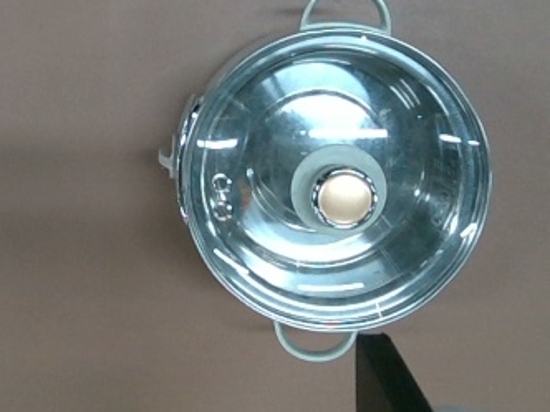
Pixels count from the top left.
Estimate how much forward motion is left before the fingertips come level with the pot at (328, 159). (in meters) 0.305 m
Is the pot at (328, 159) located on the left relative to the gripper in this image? No
